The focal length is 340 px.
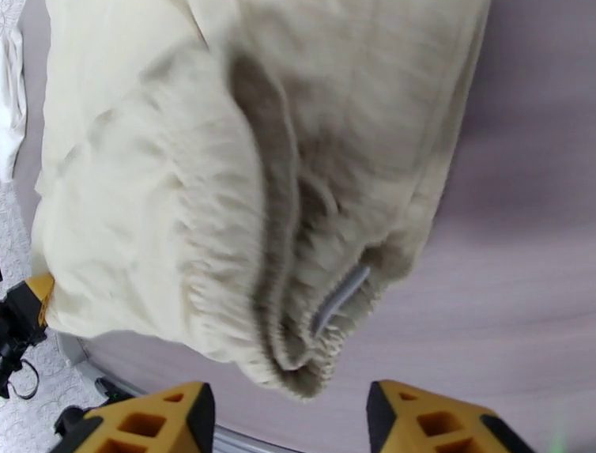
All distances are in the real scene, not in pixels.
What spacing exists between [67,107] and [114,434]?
33.2 centimetres

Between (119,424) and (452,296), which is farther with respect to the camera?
(452,296)

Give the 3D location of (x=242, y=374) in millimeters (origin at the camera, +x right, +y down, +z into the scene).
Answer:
(-44, 115, 239)

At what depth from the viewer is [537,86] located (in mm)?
93

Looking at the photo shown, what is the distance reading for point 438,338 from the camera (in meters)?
0.149

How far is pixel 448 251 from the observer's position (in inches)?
5.31

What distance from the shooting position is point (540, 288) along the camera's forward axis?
116 mm

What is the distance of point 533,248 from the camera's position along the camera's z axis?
11.3 cm

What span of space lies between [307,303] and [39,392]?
0.824 m

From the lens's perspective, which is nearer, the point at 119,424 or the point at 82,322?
the point at 119,424

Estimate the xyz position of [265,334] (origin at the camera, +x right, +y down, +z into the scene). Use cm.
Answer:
(-1.1, 3.8, 11.2)

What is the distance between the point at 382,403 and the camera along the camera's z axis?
0.251 feet

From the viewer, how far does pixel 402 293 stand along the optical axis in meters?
0.152

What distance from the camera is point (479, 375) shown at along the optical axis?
142 millimetres

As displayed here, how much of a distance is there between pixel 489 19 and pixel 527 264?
4.09 inches

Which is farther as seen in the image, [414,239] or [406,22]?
[414,239]

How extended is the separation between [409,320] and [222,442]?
29.6 centimetres
